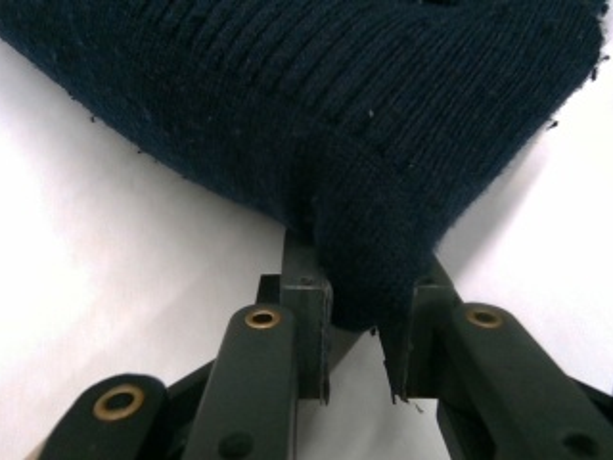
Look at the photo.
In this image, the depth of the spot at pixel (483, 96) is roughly 7.2 cm.
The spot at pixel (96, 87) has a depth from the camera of 11.0 cm.
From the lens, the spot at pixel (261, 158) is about 8.3 cm away.
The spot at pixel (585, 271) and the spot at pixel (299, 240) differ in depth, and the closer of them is the spot at pixel (299, 240).
